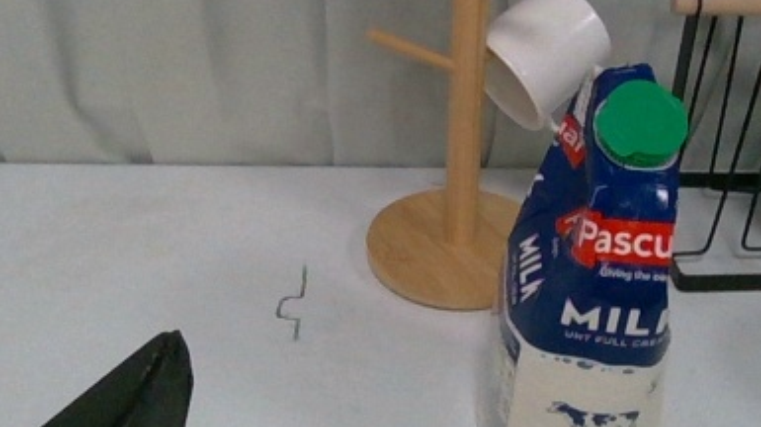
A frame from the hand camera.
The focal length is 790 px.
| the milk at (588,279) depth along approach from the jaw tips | 15 cm. |
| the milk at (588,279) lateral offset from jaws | 5 cm right. |
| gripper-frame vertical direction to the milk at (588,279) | Down. |
